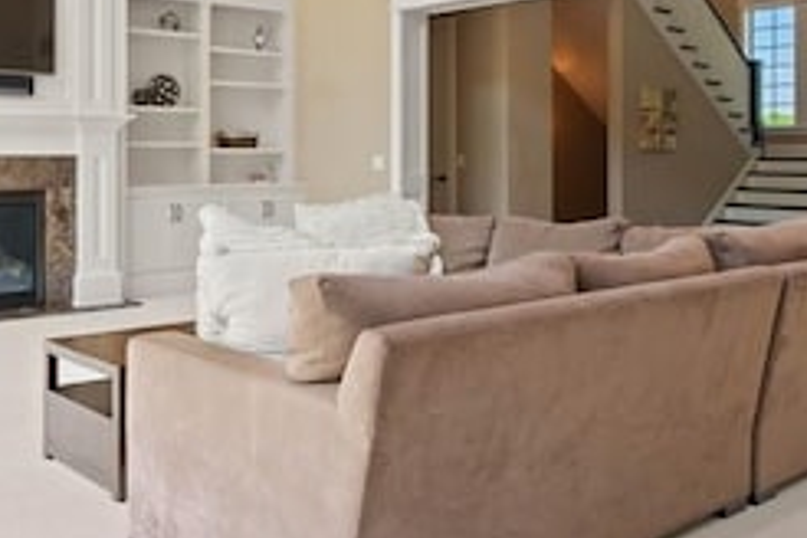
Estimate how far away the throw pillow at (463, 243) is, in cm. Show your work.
Opposite edges: (430, 222), (496, 222)
Physical span ≈ 31.6 cm
Span in the image = 496 − 430 = 66 px
Focal length ≈ 960 px
Depth = focal length × physical span / span in the image = 960 × 31.6 / 66 = 459.6 cm
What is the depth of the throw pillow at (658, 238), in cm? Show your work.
Opposite edges: (621, 234), (698, 234)
Physical span ≈ 29.5 cm
Span in the image = 698 − 621 = 77 px
Depth = focal length × physical span / span in the image = 960 × 29.5 / 77 = 367.8 cm
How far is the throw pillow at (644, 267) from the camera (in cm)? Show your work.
Opposite edges: (575, 276), (711, 251)
Physical span ≈ 38.0 cm
Span in the image = √((711 − 575)² + (276 − 251)²) = 138 px
Depth = focal length × physical span / span in the image = 960 × 38.0 / 138 = 264.3 cm
